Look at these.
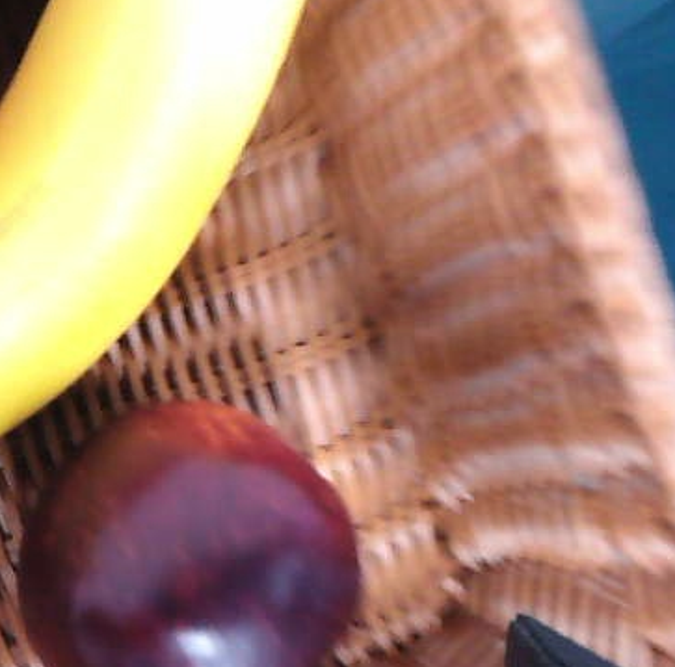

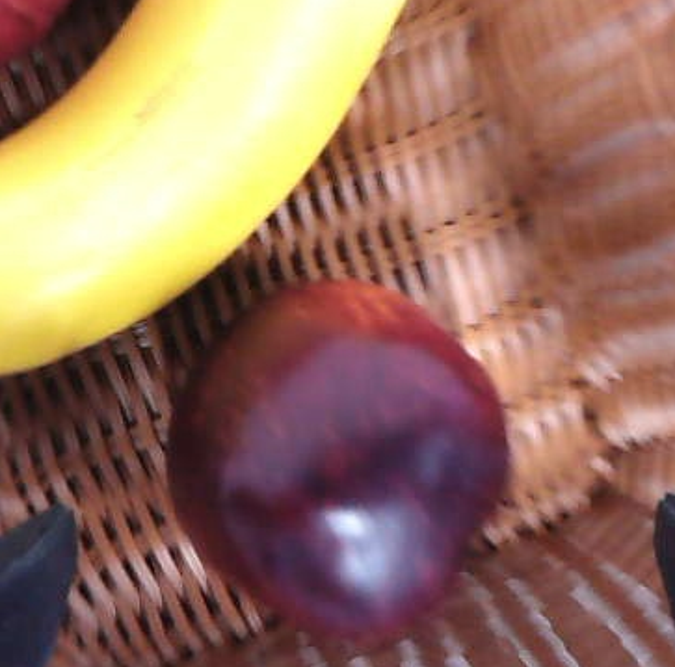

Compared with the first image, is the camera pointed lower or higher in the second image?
lower
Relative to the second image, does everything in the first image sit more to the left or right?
left
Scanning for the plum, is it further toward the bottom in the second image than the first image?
no
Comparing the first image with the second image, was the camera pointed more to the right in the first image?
yes
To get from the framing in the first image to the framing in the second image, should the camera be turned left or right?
left
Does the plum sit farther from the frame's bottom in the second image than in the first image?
yes
